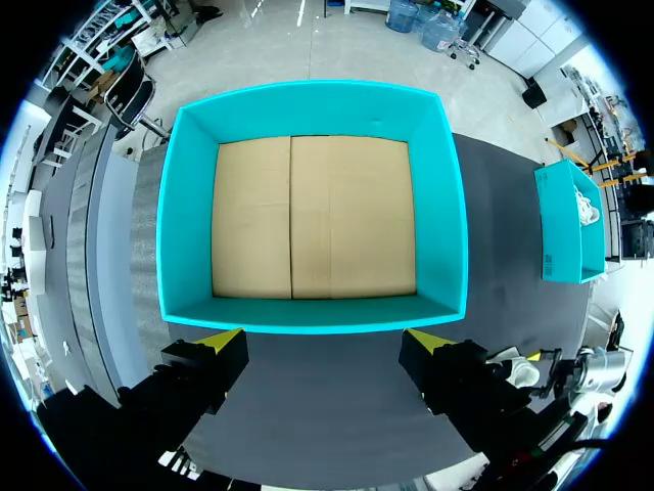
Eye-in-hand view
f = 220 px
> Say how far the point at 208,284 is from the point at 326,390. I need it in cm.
28.7 centimeters.
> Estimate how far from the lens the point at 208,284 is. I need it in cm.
32.9 centimeters.
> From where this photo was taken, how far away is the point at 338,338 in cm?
34.7 centimeters.
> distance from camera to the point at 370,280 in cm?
34.4 centimeters.
